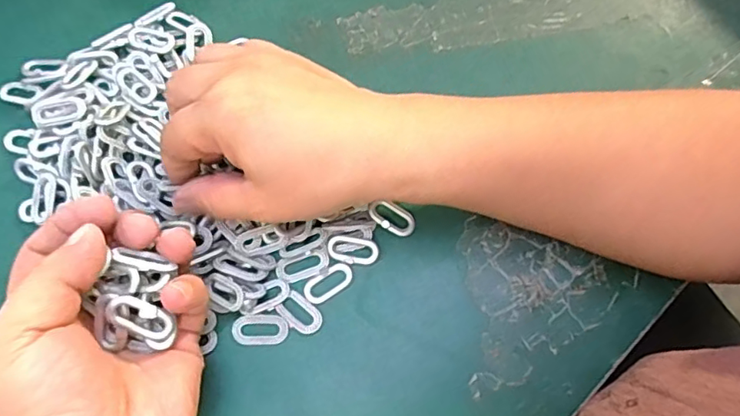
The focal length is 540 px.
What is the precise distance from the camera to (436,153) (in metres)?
0.224

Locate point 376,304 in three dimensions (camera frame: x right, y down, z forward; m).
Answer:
(0.004, 0.049, 0.278)

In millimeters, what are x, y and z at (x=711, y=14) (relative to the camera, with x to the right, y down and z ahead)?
(216, -122, 338)

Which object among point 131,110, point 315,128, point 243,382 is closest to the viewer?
point 315,128

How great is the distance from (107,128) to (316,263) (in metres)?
0.131

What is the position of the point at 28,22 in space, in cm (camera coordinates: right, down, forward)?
(-20.3, -11.1, 33.5)

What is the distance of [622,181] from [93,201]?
0.720ft

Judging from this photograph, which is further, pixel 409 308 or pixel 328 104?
pixel 409 308

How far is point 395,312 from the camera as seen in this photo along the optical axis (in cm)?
27.7

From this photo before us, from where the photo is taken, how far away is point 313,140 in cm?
22.4

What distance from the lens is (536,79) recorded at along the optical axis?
0.324 meters

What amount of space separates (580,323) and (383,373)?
0.342 feet

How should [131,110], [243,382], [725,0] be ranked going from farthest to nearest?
[725,0] → [131,110] → [243,382]

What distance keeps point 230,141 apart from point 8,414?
0.395 ft

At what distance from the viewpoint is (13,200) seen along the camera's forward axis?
299mm

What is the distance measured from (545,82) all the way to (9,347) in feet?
0.952

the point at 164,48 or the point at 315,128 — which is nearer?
the point at 315,128

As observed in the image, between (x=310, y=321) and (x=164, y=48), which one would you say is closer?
(x=310, y=321)

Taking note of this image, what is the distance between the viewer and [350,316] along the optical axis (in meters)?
0.276

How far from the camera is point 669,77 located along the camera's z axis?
1.055ft

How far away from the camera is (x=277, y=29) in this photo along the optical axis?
0.334 m

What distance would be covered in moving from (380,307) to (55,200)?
178 mm

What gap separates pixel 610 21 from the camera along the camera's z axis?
0.337 meters
